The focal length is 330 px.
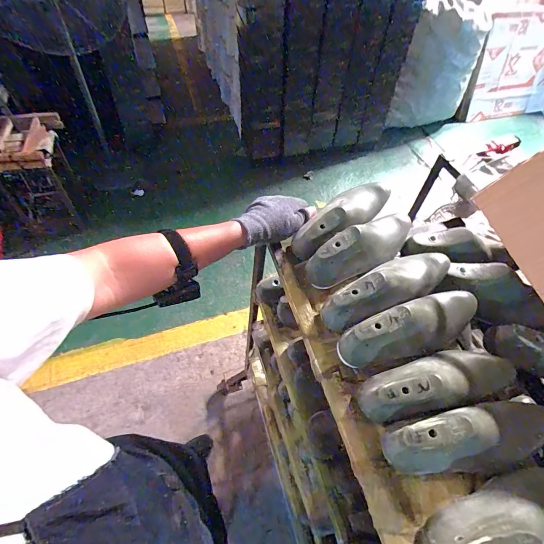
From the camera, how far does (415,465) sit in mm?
394

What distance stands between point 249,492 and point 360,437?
102.1 centimetres

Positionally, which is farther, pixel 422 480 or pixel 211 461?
pixel 211 461

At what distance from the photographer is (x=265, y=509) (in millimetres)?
1208

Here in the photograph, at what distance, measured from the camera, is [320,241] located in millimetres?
528

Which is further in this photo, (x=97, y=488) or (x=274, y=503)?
(x=274, y=503)

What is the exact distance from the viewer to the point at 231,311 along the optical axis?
5.496 ft

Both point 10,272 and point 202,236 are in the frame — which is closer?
point 10,272

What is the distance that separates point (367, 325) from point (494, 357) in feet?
0.711

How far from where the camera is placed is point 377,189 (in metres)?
0.639

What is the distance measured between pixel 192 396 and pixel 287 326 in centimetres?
86.8

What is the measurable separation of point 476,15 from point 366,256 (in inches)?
96.25

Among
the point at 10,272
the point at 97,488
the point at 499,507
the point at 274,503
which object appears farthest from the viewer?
the point at 274,503

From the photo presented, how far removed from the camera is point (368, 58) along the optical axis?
6.520 feet

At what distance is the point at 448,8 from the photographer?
2.050 metres

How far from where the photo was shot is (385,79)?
2.107m

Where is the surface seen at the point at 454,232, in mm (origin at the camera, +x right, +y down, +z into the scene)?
(326, -71, 596)

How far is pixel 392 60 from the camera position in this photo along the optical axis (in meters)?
2.012

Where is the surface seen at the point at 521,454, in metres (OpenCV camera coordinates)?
(0.315, 0.231, 0.420)

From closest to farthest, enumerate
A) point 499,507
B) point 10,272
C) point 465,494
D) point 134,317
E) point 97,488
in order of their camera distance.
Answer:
point 97,488 → point 10,272 → point 499,507 → point 465,494 → point 134,317

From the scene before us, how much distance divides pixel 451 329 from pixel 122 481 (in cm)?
48.0

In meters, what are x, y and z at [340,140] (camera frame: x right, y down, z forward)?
(0.466, -0.894, 2.254)

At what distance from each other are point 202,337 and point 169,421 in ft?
1.260
